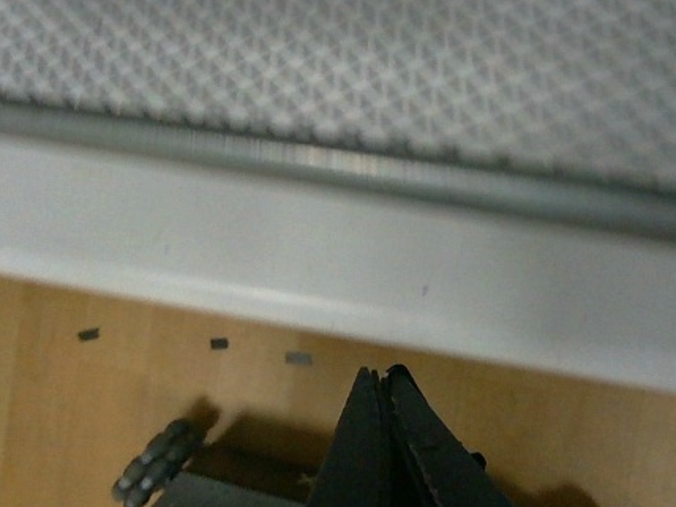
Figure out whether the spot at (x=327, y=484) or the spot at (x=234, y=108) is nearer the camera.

spot at (x=327, y=484)

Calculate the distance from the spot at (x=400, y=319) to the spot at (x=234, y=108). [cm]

7.9

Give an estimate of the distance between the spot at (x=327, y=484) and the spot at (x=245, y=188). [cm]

12.5

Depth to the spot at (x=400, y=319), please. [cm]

18.2

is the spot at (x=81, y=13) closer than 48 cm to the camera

yes

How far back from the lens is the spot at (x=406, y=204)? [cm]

17.9

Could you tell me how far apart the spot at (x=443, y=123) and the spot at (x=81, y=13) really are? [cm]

11.9

